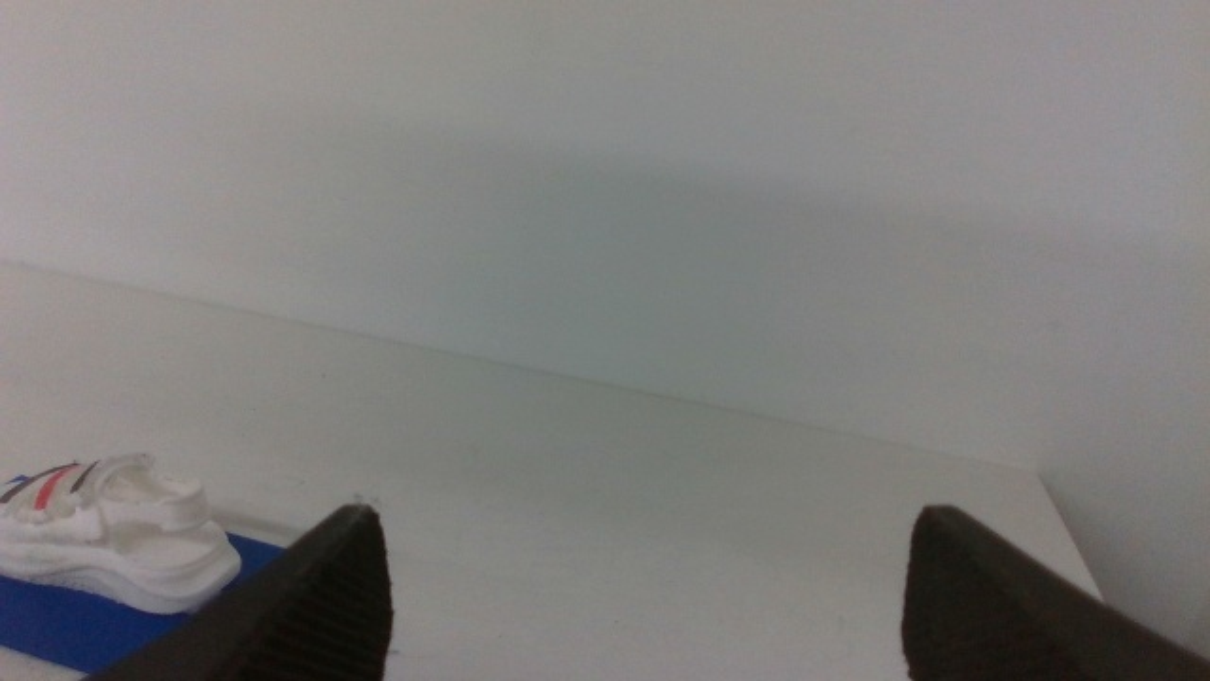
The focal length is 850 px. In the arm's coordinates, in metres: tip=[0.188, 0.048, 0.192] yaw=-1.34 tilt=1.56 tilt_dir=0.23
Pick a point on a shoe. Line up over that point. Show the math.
Shoe: at (112, 528)
Where the gripper would land: below the image
Error right in the image ≈ -0.199 m
Error up in the image ≈ 0.224 m
Image right, in the arm's axes = (cos(yaw), sin(yaw)) = (cos(-1.34), sin(-1.34)) = (0.229, -0.973)
Image up, in the arm's axes = (-sin(yaw), cos(yaw)) = (0.973, 0.229)
Move = error right · image right + error up · image up = -0.199 · (0.229, -0.973) + 0.224 · (0.973, 0.229) = (0.172, 0.245) m
Goal = tip + move = (0.188, 0.048) + (0.172, 0.245) = (0.360, 0.293) m
Length of the move = √(0.172² + 0.245²) = 0.299 m
Lined up before the move (within 0.02 m)? 0.299 ≥ 0.02, so no
